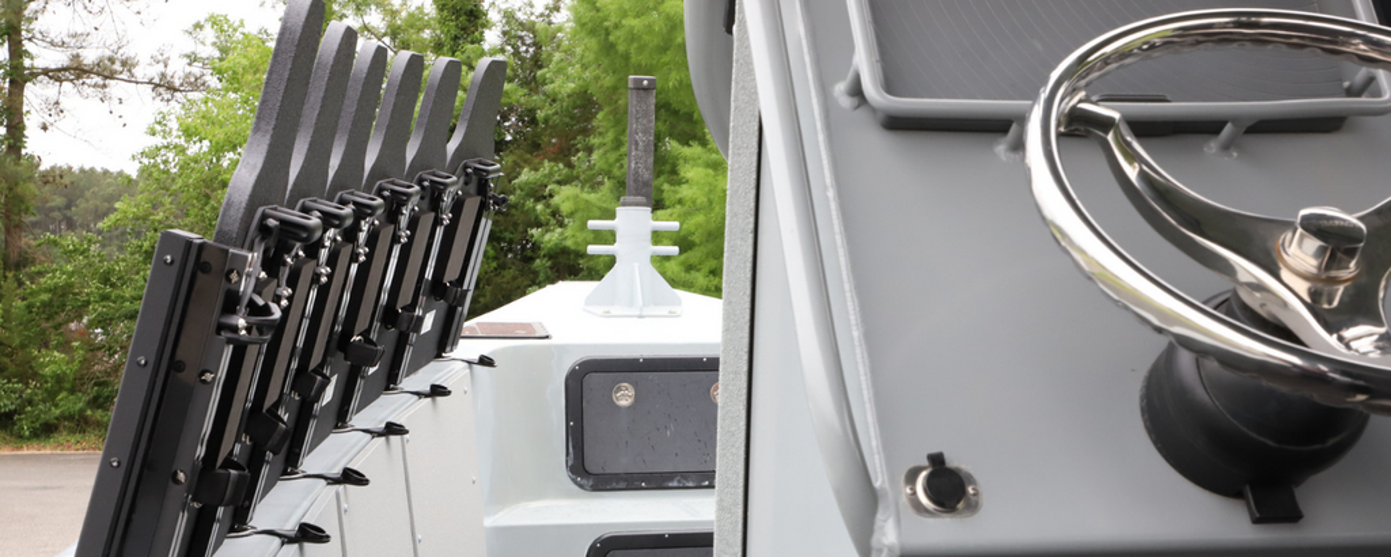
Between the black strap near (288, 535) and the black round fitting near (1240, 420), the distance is 1.27 m.
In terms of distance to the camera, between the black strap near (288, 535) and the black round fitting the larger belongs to the black strap.
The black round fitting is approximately 0.14 m in width.
